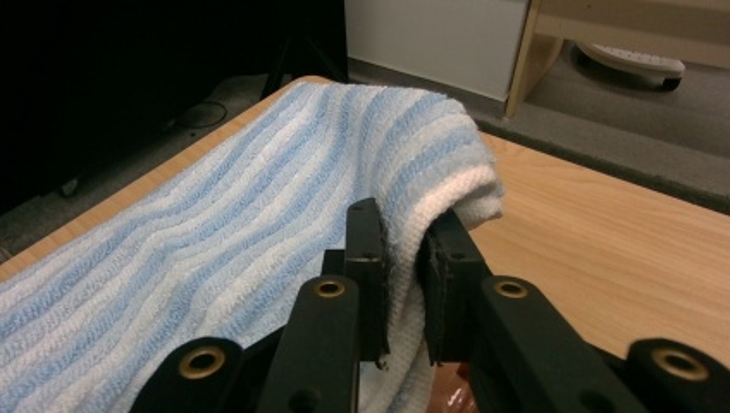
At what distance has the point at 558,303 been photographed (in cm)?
26.7

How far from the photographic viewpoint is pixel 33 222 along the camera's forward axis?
1205 mm

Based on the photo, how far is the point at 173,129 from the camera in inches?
57.56

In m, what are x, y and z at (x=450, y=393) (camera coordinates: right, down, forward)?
(0.052, 0.114, 0.227)

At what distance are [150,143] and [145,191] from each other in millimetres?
1226

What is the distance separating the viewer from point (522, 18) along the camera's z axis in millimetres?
1144

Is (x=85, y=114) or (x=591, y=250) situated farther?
(x=85, y=114)

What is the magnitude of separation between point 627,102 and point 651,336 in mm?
1494

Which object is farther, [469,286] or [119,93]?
[119,93]

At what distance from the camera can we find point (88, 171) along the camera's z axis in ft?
4.42

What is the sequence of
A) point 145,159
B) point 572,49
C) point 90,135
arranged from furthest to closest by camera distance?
point 572,49 → point 145,159 → point 90,135

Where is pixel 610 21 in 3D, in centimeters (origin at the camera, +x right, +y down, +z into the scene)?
(69.4, -52.1, 104.6)

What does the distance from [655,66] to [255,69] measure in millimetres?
1532

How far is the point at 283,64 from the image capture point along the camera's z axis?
137.5 cm

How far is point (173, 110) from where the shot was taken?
4.322ft

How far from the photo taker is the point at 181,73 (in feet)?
4.15

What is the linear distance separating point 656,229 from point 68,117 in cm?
138.4
